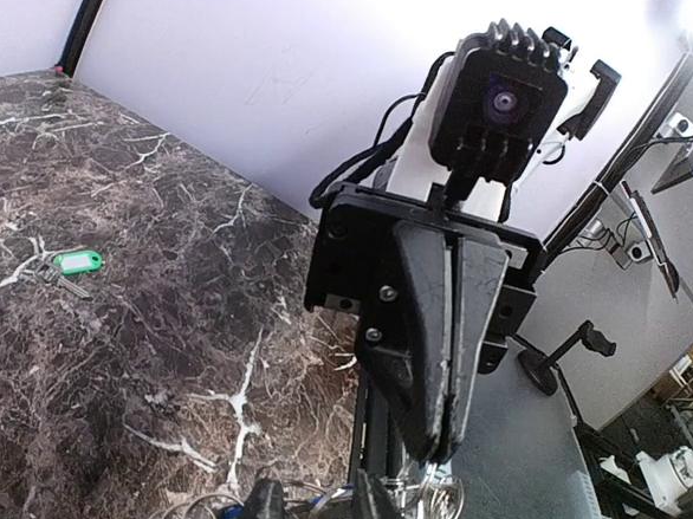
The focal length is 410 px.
How far away from the fingertips is the green key at <86, 260> (cm)? No need to be exact. Number only. -> 32
